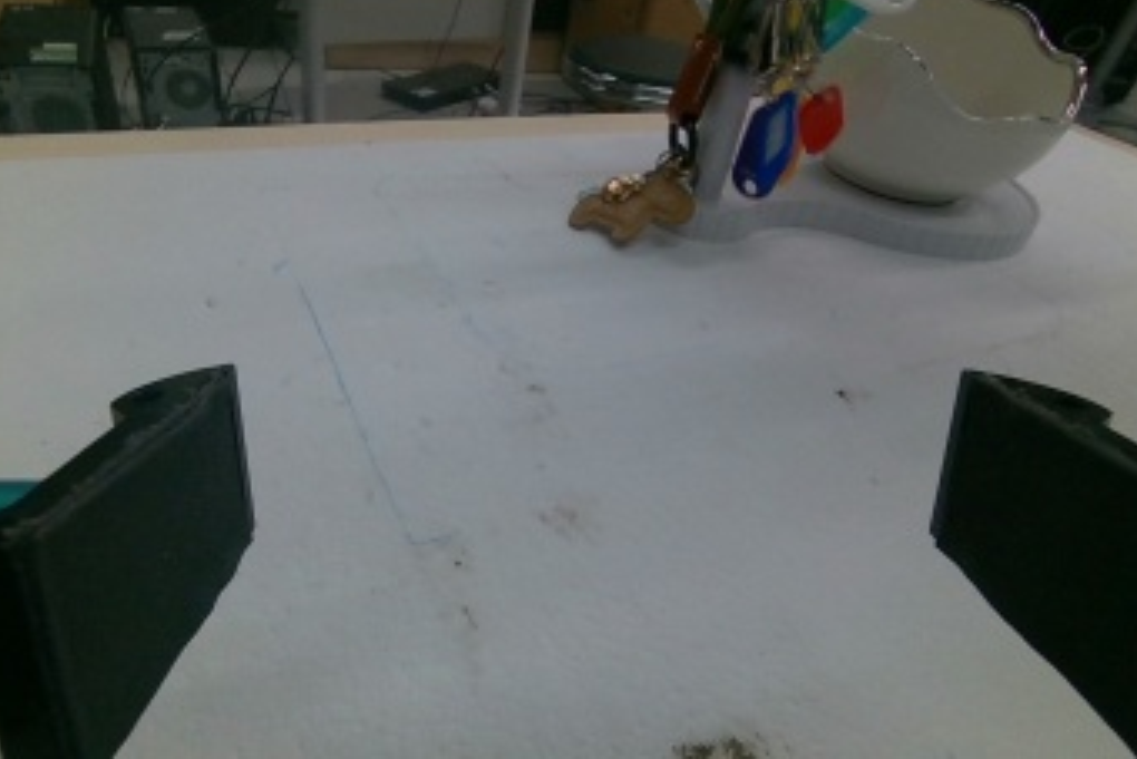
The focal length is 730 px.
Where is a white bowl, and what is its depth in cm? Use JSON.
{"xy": [968, 125], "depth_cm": 33.7}
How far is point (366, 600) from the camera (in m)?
0.18
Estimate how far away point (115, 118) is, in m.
1.42
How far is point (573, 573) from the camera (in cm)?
19.1
